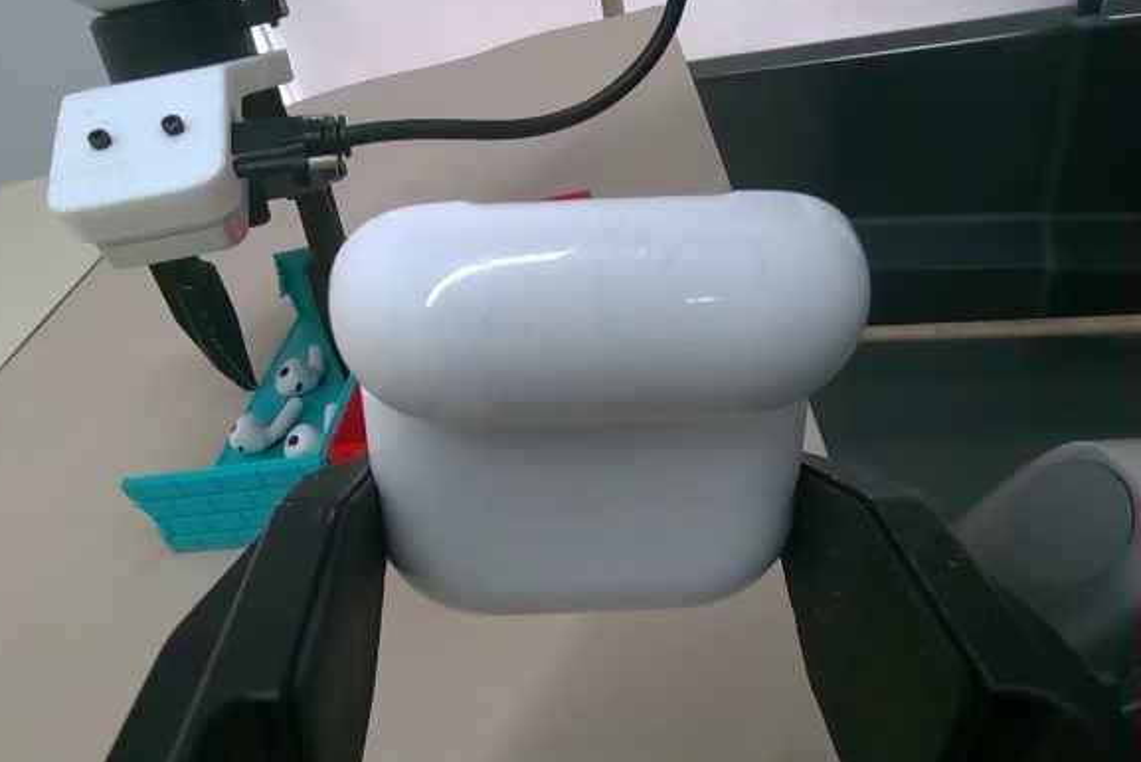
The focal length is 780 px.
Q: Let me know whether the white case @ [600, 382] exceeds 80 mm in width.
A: No
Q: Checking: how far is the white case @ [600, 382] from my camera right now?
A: Approximately 3 in
